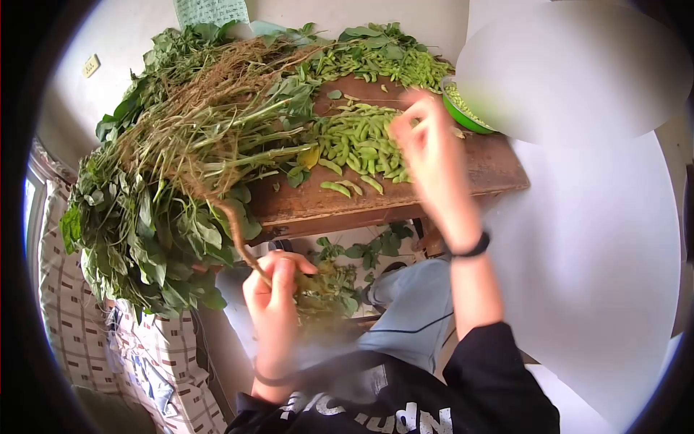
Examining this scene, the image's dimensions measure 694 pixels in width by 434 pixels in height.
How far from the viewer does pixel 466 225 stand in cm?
23.2

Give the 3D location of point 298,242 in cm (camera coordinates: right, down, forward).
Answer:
(-33.6, 14.1, 112.9)

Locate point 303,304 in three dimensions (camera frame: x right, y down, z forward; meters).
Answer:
(-0.072, 0.109, 0.249)

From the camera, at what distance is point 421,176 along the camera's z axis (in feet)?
0.767

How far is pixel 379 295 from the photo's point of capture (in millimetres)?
925

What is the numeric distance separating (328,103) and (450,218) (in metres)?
0.395

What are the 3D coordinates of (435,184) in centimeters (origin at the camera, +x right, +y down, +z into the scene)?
(7.9, -3.3, 22.7)

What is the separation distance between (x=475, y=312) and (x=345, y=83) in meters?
0.585

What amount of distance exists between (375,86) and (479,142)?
314 millimetres

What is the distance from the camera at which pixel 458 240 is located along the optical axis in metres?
0.238

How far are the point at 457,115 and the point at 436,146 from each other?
369 millimetres

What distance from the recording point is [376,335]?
51.2 cm

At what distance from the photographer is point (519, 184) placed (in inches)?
18.85

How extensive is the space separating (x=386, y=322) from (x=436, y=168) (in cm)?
47.1

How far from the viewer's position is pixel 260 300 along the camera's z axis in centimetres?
19.0

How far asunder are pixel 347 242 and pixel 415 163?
97.9 centimetres

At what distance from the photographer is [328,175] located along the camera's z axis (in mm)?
397

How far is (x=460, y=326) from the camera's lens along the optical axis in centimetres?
31.6
